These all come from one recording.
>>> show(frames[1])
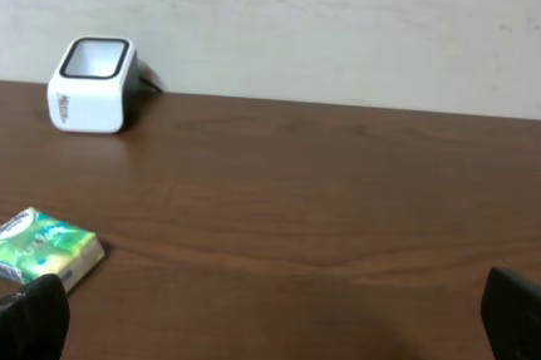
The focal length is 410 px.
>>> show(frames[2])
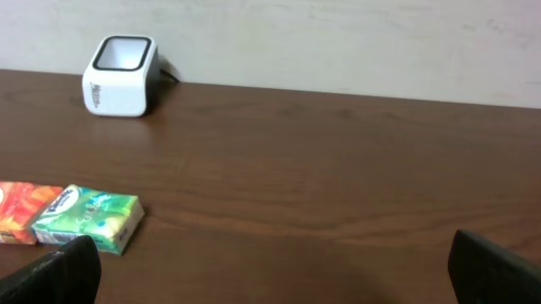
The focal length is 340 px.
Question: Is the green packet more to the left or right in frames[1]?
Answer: Left.

